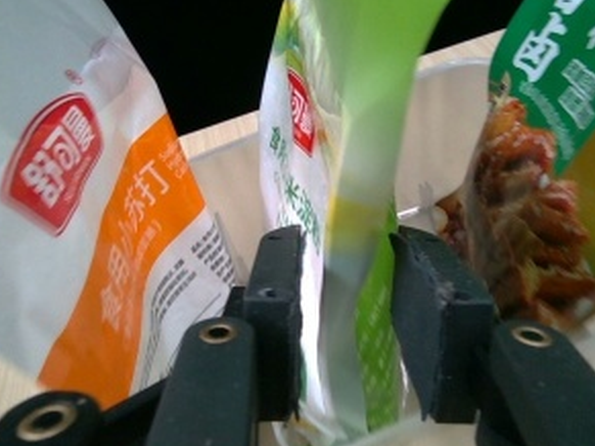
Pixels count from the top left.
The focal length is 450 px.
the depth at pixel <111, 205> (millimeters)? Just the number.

139

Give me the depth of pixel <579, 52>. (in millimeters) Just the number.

166

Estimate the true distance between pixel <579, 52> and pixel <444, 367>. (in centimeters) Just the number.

15.1

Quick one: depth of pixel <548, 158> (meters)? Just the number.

0.165

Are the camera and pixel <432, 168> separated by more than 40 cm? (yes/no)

no

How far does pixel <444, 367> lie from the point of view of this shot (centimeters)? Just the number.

7.5

